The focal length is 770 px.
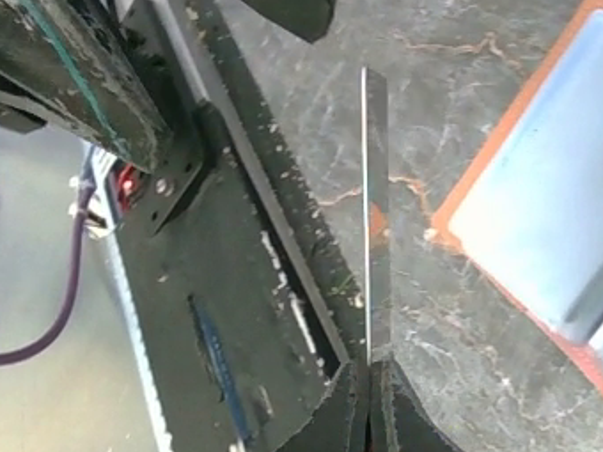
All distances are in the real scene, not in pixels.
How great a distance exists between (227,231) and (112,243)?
0.132 m

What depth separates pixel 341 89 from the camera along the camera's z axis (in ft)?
1.249

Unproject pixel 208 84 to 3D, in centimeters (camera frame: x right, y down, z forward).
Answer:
(-5.5, -8.6, 48.3)

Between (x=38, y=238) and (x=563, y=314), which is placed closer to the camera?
(x=563, y=314)

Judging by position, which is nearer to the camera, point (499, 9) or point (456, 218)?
point (456, 218)

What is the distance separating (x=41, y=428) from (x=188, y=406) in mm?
193

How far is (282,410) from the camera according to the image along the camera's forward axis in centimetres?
35.0

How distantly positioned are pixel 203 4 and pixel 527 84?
11.71 inches

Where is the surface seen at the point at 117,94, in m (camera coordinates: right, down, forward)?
(-0.033, -0.024, 0.148)

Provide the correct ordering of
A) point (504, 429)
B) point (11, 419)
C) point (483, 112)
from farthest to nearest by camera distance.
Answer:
point (11, 419) → point (483, 112) → point (504, 429)

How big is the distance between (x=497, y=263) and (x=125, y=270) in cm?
30.0

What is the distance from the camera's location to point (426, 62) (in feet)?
1.111

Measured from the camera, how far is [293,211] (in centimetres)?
39.1

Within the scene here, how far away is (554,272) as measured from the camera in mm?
244

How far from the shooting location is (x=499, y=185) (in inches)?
10.70

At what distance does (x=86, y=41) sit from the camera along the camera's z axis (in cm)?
14.3

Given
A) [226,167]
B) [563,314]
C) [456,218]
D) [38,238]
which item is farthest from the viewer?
[38,238]

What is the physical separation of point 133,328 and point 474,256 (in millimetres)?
264

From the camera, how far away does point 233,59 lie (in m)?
0.474

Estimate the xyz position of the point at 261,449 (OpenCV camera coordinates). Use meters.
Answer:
(-0.018, 0.104, 0.354)

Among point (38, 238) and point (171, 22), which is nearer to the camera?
point (171, 22)

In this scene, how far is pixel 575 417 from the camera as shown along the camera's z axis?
9.37 inches

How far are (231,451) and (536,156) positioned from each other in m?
0.203
